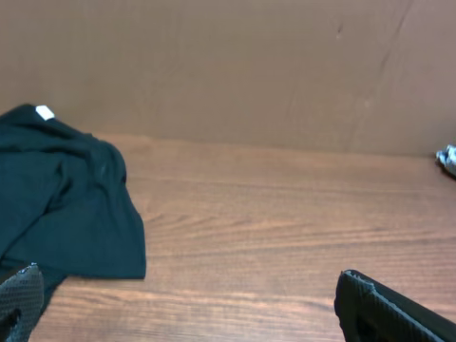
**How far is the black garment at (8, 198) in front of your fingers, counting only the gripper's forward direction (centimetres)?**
I'd say 23.3 centimetres.

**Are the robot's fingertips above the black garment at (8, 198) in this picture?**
No.

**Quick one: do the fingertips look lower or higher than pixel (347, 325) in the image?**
The fingertips are higher in the image.

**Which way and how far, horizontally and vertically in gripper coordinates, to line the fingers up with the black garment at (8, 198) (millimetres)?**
The sideways and vertical offset from the gripper's axis to the black garment at (8, 198) is 212 millimetres left and 111 millimetres down.

